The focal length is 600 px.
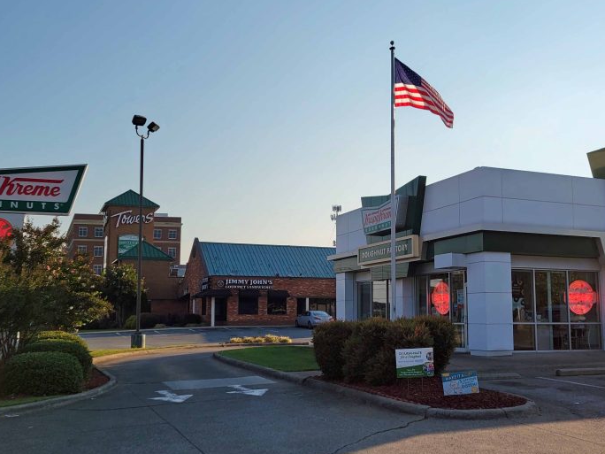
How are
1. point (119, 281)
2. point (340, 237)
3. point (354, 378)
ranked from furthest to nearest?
1. point (119, 281)
2. point (340, 237)
3. point (354, 378)

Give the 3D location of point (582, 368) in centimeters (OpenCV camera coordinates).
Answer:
(762, 385, 1588)

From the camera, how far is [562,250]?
1989cm

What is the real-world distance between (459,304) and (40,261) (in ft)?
44.6

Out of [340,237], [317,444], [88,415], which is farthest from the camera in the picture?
[340,237]

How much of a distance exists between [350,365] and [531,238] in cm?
950

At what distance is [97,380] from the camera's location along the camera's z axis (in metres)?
15.3

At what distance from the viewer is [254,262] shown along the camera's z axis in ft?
188

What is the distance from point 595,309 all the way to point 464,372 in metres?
12.4

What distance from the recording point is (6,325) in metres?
13.2

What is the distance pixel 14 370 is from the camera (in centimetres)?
1261

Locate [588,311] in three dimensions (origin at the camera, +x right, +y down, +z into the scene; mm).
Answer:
(10095, 2997, 20612)

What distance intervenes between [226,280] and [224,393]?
40.4 metres

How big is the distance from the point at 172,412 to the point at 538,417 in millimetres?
6371

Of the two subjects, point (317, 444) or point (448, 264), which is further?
point (448, 264)

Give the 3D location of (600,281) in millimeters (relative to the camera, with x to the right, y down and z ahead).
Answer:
(10616, 1956, 20829)

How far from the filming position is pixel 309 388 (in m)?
13.8

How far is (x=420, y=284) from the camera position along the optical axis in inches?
919

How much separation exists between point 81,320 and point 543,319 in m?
15.3

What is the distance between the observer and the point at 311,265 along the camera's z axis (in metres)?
58.9

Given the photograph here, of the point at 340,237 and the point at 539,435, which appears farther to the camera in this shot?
the point at 340,237

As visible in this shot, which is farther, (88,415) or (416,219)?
(416,219)

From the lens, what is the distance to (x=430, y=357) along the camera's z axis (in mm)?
11778
